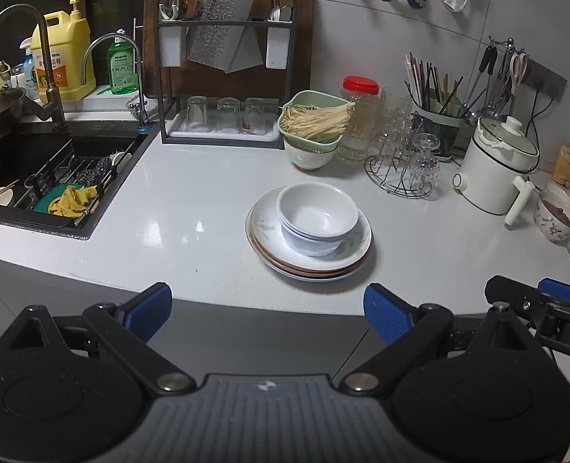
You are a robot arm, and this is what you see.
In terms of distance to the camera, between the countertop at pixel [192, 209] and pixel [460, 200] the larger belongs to pixel [460, 200].
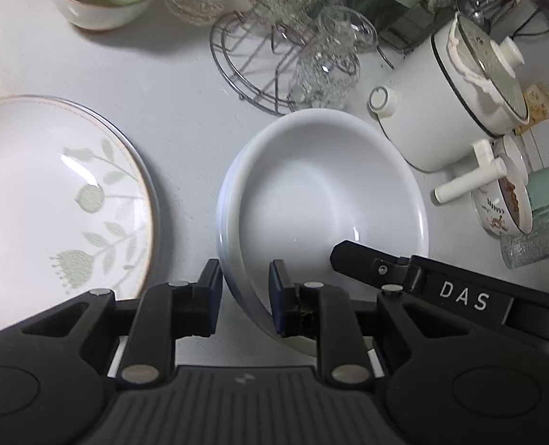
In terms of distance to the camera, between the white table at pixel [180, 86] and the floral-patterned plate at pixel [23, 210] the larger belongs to the white table.
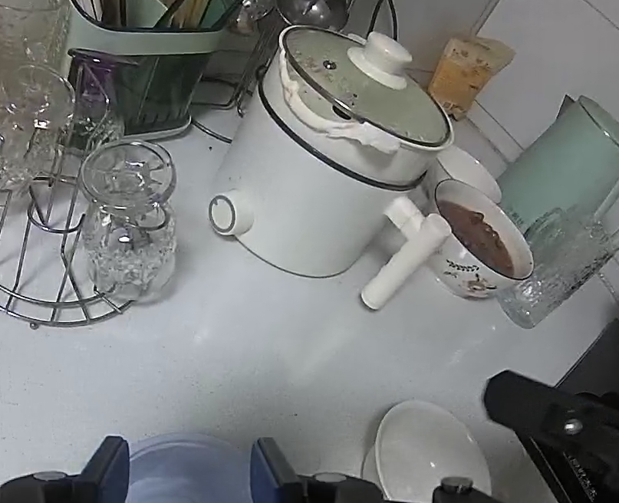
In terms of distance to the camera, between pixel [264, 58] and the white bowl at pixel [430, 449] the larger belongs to pixel [264, 58].
